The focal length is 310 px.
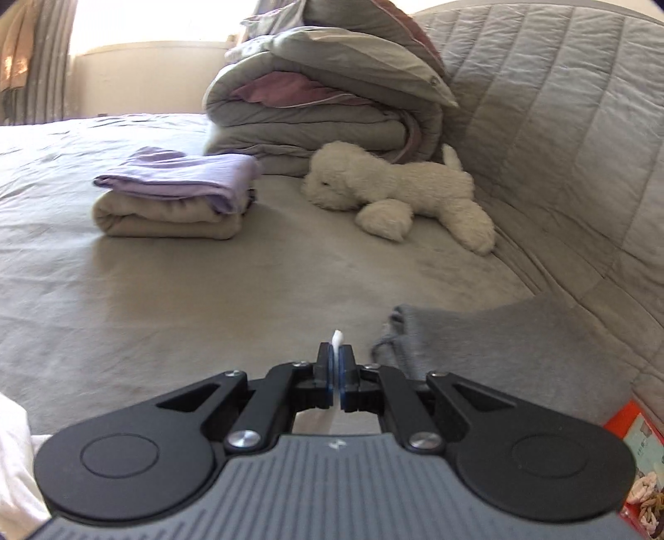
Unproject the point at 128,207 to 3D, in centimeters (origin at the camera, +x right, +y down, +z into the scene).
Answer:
(-23.2, -7.7, 28.5)

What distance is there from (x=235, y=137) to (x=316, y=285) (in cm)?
39.0

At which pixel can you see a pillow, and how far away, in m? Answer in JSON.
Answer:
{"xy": [374, 54], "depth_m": 0.437}

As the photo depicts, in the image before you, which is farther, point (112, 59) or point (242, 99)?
point (112, 59)

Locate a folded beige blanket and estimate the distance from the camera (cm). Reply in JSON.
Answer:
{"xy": [166, 216], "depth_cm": 29.6}

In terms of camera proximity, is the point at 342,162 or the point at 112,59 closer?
the point at 342,162

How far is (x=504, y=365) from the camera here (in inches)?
8.87

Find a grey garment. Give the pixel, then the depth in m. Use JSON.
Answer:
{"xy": [498, 353], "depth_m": 0.240}

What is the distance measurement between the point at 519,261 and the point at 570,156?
21.4 centimetres

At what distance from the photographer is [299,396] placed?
0.095 metres

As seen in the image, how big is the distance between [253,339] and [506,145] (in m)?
0.576

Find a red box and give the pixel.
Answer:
[639,449]

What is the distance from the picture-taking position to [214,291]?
27.3 centimetres

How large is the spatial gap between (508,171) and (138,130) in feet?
3.412

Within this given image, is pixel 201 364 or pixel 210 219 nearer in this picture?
pixel 201 364

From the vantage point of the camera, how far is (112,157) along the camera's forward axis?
536 mm

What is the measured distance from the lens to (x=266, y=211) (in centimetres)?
42.4

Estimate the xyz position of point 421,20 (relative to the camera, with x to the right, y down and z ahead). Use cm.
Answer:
(31.5, -93.8, 81.3)

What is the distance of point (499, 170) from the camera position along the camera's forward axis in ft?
1.715

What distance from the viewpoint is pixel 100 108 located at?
1.559 m

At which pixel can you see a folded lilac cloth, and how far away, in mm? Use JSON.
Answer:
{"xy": [187, 177], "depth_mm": 290}

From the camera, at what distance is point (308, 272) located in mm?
327

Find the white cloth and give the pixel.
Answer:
(336, 339)
